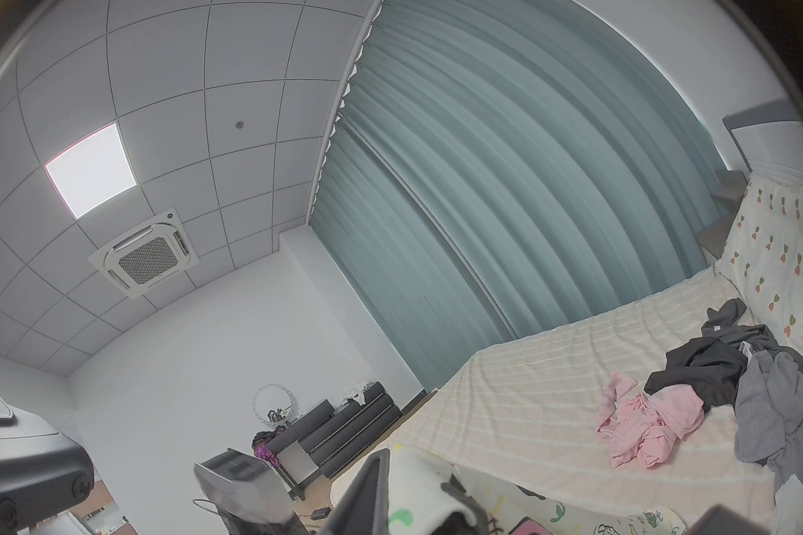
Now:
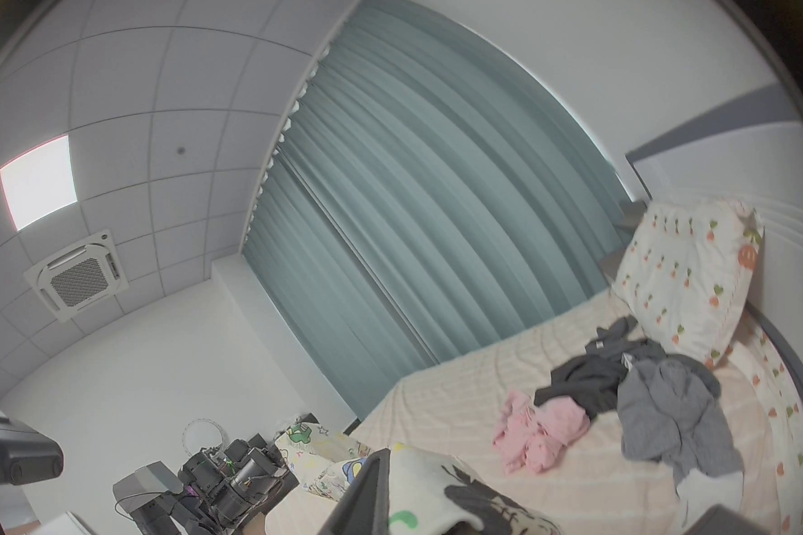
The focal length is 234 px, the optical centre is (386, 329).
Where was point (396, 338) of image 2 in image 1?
[473, 308]
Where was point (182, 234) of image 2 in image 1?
[249, 208]
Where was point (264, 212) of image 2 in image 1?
[330, 181]
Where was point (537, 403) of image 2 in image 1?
[649, 389]
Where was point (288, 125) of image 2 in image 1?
[348, 90]
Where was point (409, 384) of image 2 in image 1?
[487, 358]
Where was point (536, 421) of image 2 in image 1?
[654, 409]
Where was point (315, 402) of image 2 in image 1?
[383, 371]
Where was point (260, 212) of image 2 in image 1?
[325, 181]
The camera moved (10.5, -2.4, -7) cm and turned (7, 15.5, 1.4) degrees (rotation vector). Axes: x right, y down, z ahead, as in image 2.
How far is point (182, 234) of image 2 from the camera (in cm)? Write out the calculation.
Match in image 1: (249, 208)
Lens distortion: too large to triangulate
Depth ≈ 190.5 cm
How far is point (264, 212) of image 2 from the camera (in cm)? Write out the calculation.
Match in image 1: (330, 181)
Lens distortion: too large to triangulate
Depth ≈ 231.4 cm
